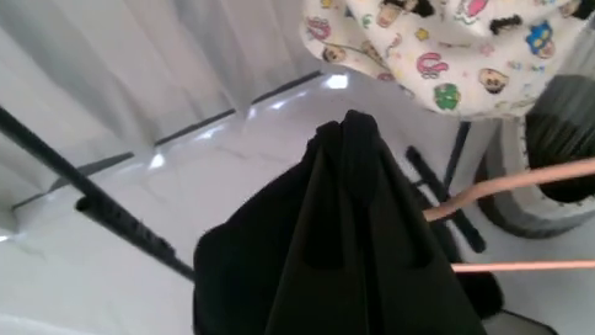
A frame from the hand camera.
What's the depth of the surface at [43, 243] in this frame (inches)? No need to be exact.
56 inches
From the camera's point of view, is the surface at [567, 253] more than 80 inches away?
no
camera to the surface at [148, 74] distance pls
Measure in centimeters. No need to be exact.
136 centimeters
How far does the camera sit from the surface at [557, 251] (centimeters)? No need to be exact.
113 centimeters
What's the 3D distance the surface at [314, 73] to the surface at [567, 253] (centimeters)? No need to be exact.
106 centimeters
